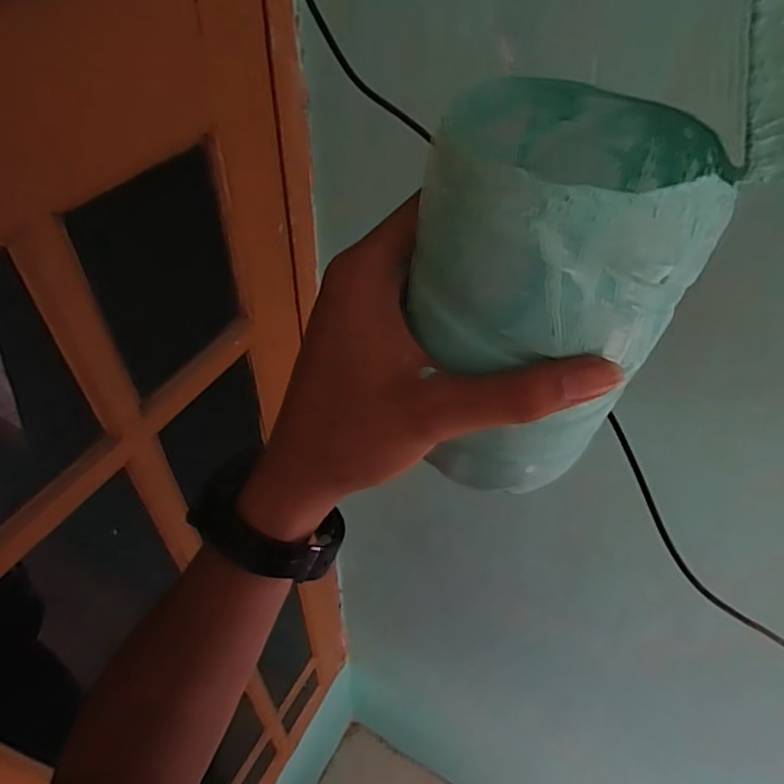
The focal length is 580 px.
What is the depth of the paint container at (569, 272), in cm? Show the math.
Endpoints: (522, 76), (522, 493)
Real size ≈ 15.3 cm
Size in pixels = 493 − 76 = 417 px
Distance = focal length × real size ÷ size in pixels = 580 × 15.3 ÷ 417 = 21.3 cm
